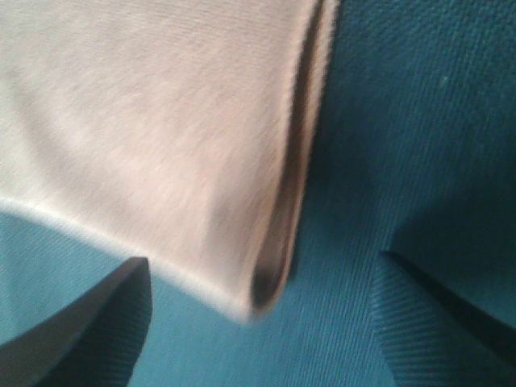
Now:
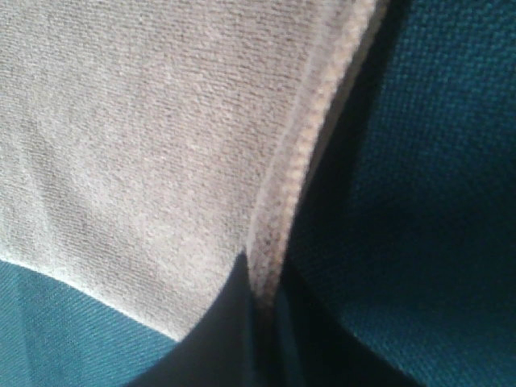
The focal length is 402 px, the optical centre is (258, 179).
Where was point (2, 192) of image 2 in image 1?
out of view
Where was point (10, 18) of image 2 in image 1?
out of view
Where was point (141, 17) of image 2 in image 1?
out of view
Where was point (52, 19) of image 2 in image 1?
out of view
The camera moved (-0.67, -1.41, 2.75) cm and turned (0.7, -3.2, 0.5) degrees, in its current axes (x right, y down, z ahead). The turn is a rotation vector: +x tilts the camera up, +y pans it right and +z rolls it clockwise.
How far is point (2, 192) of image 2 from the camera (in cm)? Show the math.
Same point in image 1: out of view, so can't triangulate
Estimated depth ≈ 17.1 cm
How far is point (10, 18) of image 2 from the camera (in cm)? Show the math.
Same point in image 1: out of view, so can't triangulate
Estimated depth ≈ 14.4 cm
